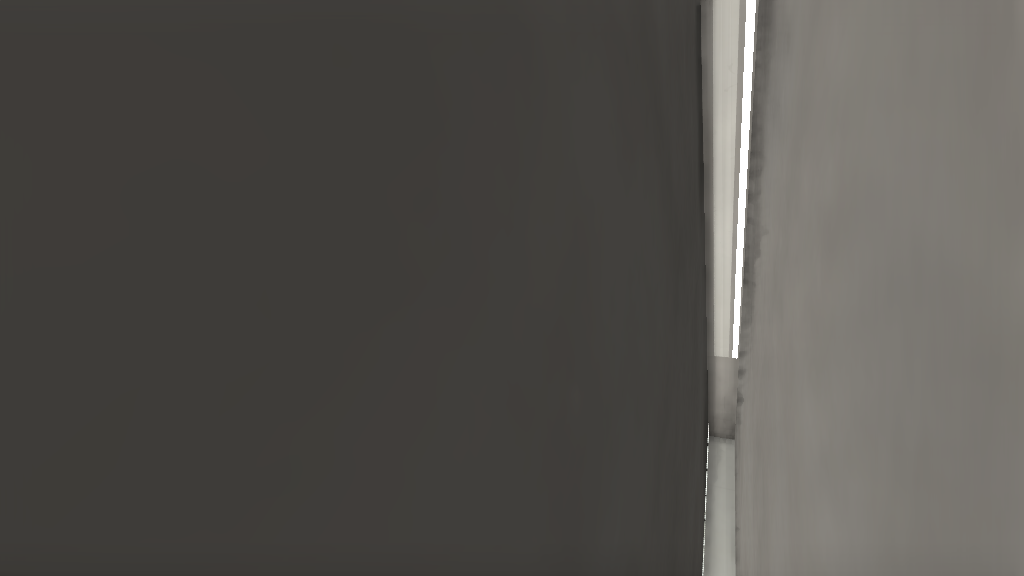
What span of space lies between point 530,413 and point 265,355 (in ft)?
0.27

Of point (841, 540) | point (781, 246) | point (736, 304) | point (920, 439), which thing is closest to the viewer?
point (920, 439)

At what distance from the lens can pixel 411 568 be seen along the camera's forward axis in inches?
2.86

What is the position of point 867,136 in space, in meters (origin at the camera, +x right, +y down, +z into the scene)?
(0.145, -0.062, 0.164)

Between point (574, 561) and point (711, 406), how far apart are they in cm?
171.9

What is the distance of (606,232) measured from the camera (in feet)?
0.62

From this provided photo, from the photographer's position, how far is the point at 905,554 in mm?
124

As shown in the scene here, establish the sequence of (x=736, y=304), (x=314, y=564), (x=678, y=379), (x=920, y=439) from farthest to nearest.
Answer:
1. (x=736, y=304)
2. (x=678, y=379)
3. (x=920, y=439)
4. (x=314, y=564)

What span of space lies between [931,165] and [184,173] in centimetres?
16.8

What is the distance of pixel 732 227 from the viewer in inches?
42.87

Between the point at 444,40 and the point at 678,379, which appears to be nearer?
the point at 444,40

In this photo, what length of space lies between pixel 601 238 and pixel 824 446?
17.9cm

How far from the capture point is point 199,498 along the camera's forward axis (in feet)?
0.14

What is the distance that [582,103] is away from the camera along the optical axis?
0.15 meters

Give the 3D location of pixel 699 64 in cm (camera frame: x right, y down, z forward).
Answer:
(37.2, -44.4, 79.9)

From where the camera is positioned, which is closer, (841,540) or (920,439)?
(920,439)

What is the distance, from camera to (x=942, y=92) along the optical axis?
107mm

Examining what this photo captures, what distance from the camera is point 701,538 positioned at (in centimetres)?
123.3

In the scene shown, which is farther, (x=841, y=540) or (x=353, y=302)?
(x=841, y=540)

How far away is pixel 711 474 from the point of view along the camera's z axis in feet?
5.44

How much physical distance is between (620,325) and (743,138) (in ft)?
3.07

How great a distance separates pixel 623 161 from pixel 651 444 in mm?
224

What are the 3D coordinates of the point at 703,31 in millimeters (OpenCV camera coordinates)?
(393, -527, 826)
